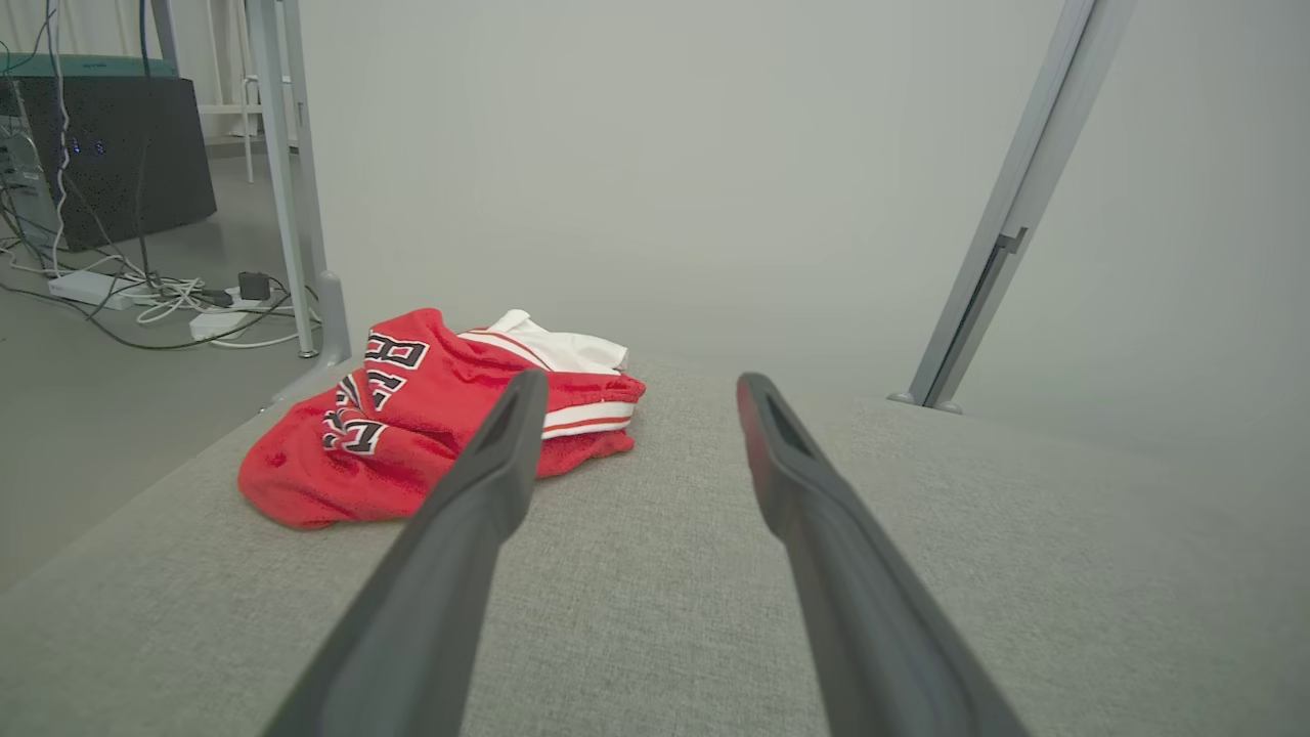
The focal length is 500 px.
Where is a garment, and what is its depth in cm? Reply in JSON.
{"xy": [352, 457], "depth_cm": 25.2}
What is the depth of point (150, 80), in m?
1.342
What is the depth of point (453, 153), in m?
0.717
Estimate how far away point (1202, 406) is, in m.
0.648
